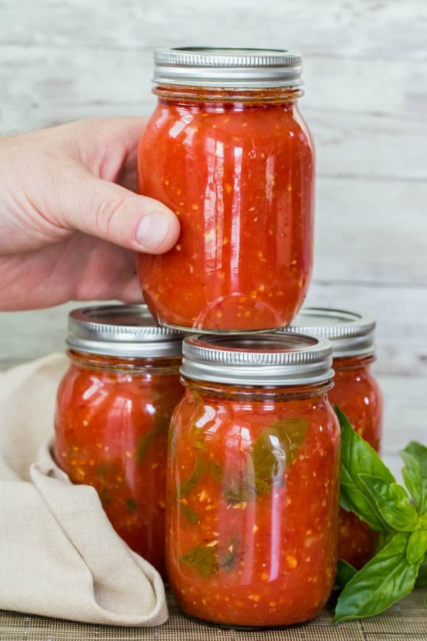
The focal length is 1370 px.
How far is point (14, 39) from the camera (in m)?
0.867
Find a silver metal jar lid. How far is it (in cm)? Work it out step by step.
Location: (258, 359)
Opposite edges: (183, 357), (331, 360)
Apparent span = √((331 - 183)² + (360 - 357)²) = 148 px
Physical span ≈ 6.9 cm
Distance = focal length · physical span / apparent span = 1370 · 6.9 / 148 = 63.9 cm
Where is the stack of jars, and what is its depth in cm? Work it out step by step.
Location: (233, 367)
Opposite edges: (220, 53), (229, 623)
Apparent span = √((229 - 220)² + (623 - 53)²) = 570 px
Physical span ≈ 26.5 cm
Distance = focal length · physical span / apparent span = 1370 · 26.5 / 570 = 63.7 cm
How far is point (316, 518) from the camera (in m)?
0.640
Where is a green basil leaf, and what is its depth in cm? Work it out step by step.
Location: (351, 472)
Opposite edges: (336, 405), (373, 530)
Apparent span = √((373 - 336)² + (530 - 405)²) = 130 px
Physical span ≈ 6.4 cm
Distance = focal length · physical span / apparent span = 1370 · 6.4 / 130 = 67.4 cm
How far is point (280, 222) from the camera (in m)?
0.630
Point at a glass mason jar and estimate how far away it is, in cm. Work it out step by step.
Location: (253, 479)
Opposite edges: (250, 626), (258, 339)
Apparent span = √((258 - 250)² + (626 - 339)²) = 287 px
Physical span ≈ 13.3 cm
Distance = focal length · physical span / apparent span = 1370 · 13.3 / 287 = 63.5 cm
